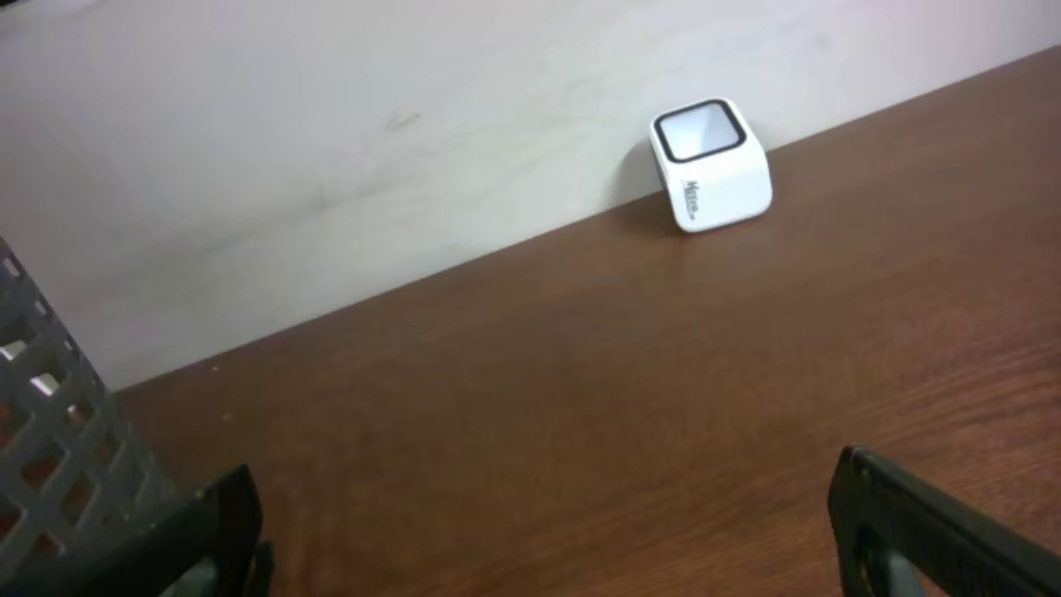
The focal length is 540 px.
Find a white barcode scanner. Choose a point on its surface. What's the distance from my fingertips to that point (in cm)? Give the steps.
Where the fingertips would meet: at (525, 490), depth ≈ 9.5 cm
White barcode scanner: at (712, 165), depth ≈ 48.6 cm
Ahead = object depth - fingertip depth = 48.6 - 9.5 = 39.1 cm
Right of the fingertips ≈ 16.5 cm
Down from the fingertips ≈ -15.6 cm
Straight-line distance = sqrt(ahead^2 + right^2 + down^2) = sqrt(39.1^2 + 16.5^2 + (-15.6)^2) = 45.2 cm
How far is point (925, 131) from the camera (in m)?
0.53
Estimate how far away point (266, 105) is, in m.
0.55
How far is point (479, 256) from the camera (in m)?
0.65
